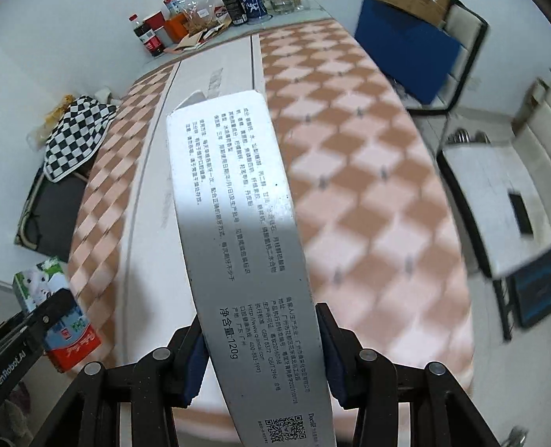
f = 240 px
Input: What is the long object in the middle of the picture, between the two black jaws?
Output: It is a long white package covered in small dark printed text.
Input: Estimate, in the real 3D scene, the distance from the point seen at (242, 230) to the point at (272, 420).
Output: 3.5in
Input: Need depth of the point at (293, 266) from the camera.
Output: 3.6in
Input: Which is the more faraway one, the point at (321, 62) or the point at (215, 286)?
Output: the point at (321, 62)
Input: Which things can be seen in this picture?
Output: Black gripper, printed white package, checkered tablecloth, table, chairs, bottles
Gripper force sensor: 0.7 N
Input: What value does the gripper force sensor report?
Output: The gripper force sensor reports 0.7 N.
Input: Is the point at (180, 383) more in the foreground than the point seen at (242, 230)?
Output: yes
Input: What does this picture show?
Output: A black gripper holds an item over a table in a room with chairs around it.
